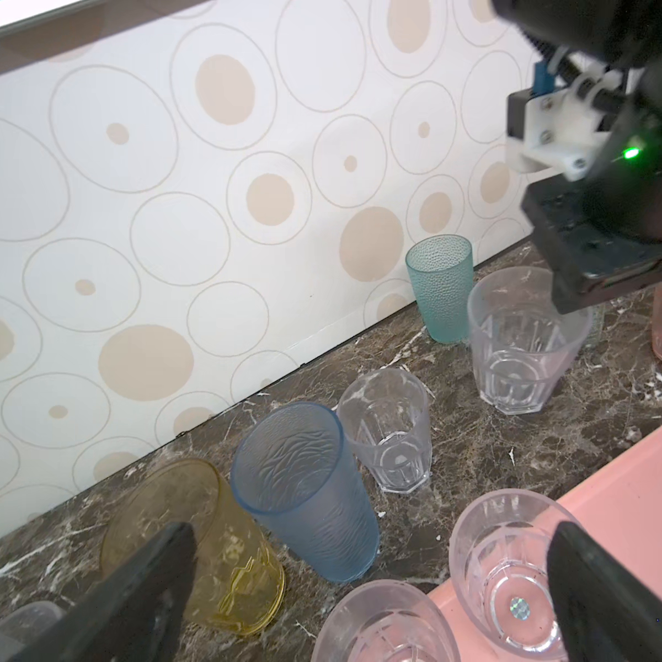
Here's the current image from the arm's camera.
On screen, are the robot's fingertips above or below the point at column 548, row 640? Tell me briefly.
In the photo, the robot's fingertips are above the point at column 548, row 640.
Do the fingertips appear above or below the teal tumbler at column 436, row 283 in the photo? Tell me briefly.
The fingertips appear below the teal tumbler at column 436, row 283 in the photo.
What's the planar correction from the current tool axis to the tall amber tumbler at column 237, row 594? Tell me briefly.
Go 96 mm to the left and 195 mm down.
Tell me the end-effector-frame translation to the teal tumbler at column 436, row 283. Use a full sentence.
The gripper should go 79 mm to the right, 58 mm down and 340 mm forward.
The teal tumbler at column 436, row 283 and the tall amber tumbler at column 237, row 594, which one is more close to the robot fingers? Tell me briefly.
The tall amber tumbler is closer.
